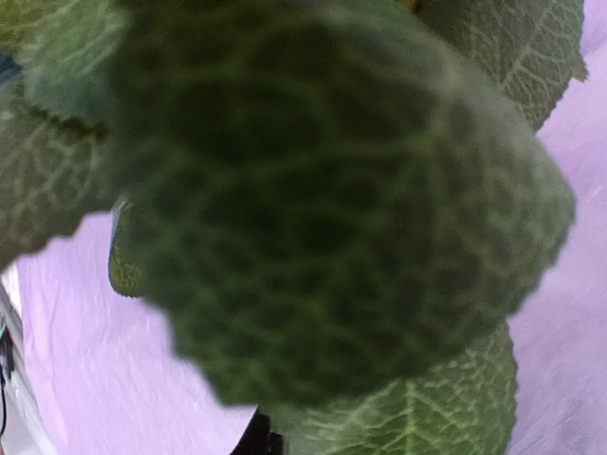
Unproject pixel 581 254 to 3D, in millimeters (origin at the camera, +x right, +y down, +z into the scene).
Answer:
(78, 8, 68)

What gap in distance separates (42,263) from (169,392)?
18.4 cm

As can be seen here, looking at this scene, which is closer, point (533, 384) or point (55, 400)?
point (533, 384)

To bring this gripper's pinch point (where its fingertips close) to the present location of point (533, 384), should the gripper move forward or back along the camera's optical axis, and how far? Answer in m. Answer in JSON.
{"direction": "back", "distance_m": 0.025}

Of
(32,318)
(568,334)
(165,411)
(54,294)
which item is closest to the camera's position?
(568,334)

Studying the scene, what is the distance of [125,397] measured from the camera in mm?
151

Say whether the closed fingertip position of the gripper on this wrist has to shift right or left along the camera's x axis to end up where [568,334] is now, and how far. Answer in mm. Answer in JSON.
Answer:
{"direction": "right", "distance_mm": 72}

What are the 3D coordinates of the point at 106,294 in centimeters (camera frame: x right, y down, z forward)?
(-11.6, 4.0, 16.2)

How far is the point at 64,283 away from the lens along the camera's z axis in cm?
18.9

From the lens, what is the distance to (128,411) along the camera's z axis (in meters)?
0.150

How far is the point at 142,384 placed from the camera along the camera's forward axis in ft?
0.472

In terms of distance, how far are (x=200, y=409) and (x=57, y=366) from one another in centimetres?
17.6

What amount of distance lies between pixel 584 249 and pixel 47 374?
1.196 ft

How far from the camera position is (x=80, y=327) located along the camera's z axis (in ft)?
0.577

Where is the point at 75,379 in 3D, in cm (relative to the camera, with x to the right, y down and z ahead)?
(-17.1, 11.4, 18.0)

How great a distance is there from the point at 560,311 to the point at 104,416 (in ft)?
0.813

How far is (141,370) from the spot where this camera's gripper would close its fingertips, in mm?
104

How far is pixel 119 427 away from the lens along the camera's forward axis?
0.153m

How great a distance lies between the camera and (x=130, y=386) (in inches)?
5.87

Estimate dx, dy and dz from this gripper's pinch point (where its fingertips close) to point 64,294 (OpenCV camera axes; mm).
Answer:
(-180, -2, 96)

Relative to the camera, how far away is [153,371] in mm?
140

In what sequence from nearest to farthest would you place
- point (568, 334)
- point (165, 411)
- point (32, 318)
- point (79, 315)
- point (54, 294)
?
point (568, 334), point (165, 411), point (79, 315), point (54, 294), point (32, 318)

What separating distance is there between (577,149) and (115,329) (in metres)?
0.224

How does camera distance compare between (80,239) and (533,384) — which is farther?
(80,239)

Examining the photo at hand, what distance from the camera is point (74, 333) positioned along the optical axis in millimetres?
180
